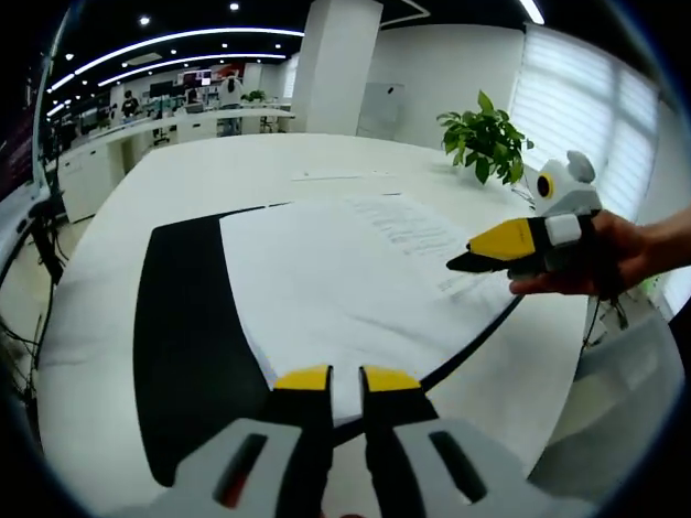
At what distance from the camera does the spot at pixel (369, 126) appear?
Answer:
3212 mm
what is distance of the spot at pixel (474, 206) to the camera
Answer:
545 mm
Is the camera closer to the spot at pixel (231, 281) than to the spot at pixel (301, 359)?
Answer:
Nope
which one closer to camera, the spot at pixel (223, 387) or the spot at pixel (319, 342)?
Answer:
The spot at pixel (223, 387)
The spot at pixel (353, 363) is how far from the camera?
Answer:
165 mm
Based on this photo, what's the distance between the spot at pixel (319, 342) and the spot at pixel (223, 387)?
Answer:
85 mm
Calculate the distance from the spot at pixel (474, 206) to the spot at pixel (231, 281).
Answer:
590 mm
